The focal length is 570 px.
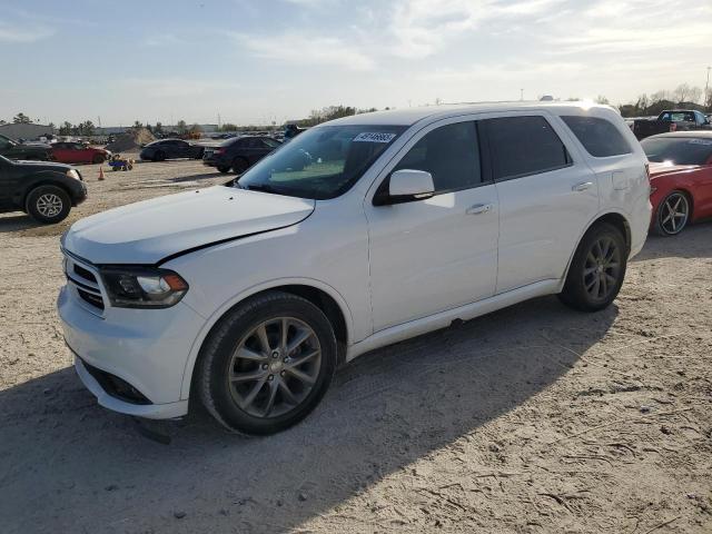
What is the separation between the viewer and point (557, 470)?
2.97 meters

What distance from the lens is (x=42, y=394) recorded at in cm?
391

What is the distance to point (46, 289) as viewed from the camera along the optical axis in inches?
247

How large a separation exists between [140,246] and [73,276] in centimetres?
67

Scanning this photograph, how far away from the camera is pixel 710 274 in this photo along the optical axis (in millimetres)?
6324

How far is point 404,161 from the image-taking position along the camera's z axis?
3787 mm

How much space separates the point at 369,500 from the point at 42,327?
3.75 metres

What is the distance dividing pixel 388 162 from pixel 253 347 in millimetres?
1469

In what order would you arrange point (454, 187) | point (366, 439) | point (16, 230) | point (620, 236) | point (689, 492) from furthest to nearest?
point (16, 230)
point (620, 236)
point (454, 187)
point (366, 439)
point (689, 492)

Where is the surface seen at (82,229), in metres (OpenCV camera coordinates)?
(-1.71, -0.23, 3.58)

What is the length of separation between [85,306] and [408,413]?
79.7 inches

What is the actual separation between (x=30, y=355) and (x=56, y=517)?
7.31ft

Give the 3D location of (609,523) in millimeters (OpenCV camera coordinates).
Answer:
(1142, 1157, 2574)

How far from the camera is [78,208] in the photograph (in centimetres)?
1312

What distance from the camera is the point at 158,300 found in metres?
2.92

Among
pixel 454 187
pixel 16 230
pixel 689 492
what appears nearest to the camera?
pixel 689 492

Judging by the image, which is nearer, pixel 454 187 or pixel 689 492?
pixel 689 492

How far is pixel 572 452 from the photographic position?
10.2 feet

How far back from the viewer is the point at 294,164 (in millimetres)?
4312

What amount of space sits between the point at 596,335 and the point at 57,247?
7.64 metres

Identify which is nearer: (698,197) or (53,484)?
(53,484)

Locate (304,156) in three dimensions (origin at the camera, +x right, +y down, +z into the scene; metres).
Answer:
(-0.39, -0.84, 4.33)

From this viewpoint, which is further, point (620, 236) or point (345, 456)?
point (620, 236)
